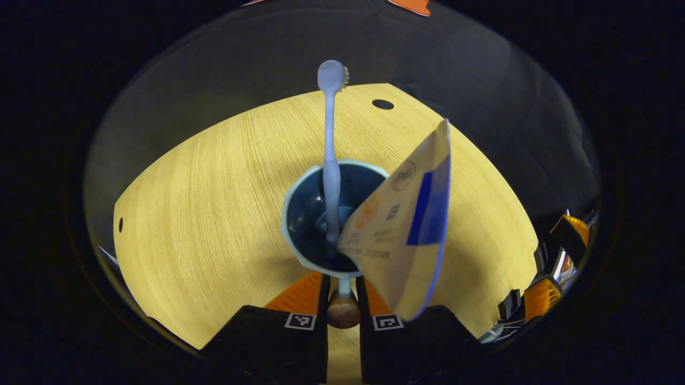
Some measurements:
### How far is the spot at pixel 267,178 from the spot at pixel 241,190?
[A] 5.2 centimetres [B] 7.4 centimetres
A

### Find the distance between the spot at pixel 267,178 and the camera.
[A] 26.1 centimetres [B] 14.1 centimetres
A

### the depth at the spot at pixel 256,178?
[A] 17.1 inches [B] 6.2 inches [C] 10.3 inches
C

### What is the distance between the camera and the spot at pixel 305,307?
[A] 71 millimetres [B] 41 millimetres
A

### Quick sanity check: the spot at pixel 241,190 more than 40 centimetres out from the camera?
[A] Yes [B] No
B

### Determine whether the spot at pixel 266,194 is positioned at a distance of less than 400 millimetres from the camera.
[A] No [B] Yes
B

